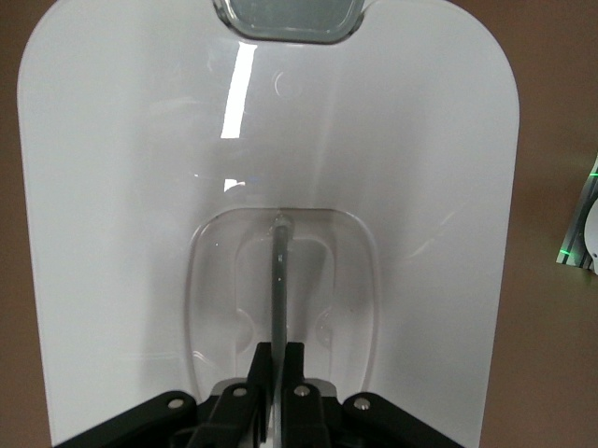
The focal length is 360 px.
Question: How far does the point at (163, 363) lie from the point of view of this shot? Report lengths in m.
Answer: 0.203

Question: From where this photo was taken, how far away is the point at (335, 213)? Report lengths in m.
Answer: 0.220

Question: What is the range offset of the point at (326, 254) behind the point at (289, 375)? Report lengths in m.
Answer: 0.085

Question: Distance, the point at (326, 254) to the lid near (220, 289)? Report lengths in m.
Answer: 0.065

Question: how far the point at (335, 213) from the point at (163, 363)
Report lengths in m.
Answer: 0.131

Question: What distance separates the point at (59, 275) from the camera? Report lengths in m.
Answer: 0.186

